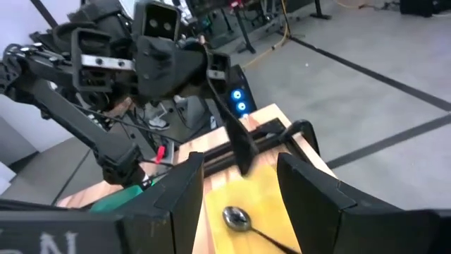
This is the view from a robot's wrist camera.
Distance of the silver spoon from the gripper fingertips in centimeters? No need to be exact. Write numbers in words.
Thirty-one centimetres
